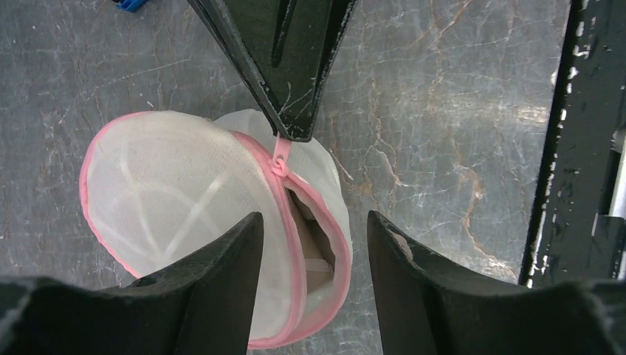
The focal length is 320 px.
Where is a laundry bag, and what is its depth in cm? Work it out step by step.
Position in the image: (181, 171)
Endpoints: (101, 130), (348, 285)
Size in pixels = √((348 − 101)² + (285 − 130)²) = 292 px
True size ≈ 15.7 cm
Depth = focal length × true size ÷ size in pixels = 320 × 15.7 ÷ 292 = 17.2 cm
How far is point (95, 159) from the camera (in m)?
0.178
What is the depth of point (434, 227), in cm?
26.8
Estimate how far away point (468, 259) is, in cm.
26.5
